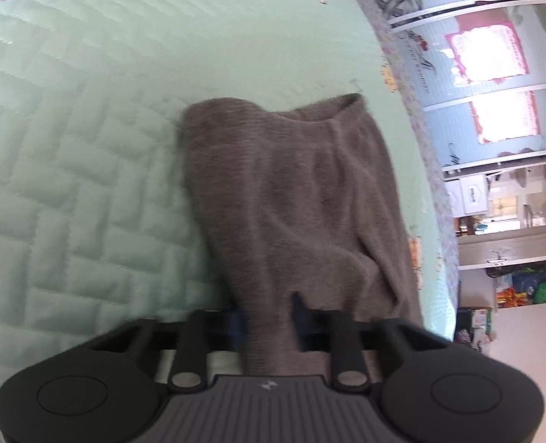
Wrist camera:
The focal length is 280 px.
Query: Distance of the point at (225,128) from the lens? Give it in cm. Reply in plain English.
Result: The z-distance from the camera to the point at (225,128) is 13.0 cm.
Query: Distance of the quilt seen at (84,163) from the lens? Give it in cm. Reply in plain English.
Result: The z-distance from the camera to the quilt seen at (84,163) is 9.6 cm.
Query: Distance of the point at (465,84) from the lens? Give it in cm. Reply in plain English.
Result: The z-distance from the camera to the point at (465,84) is 155.7 cm.
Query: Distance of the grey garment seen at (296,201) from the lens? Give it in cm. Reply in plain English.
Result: The z-distance from the camera to the grey garment seen at (296,201) is 18.7 cm.
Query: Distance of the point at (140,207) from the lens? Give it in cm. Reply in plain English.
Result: The z-distance from the camera to the point at (140,207) is 11.5 cm.
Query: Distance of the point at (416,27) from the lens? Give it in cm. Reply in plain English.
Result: The z-distance from the camera to the point at (416,27) is 149.6 cm.
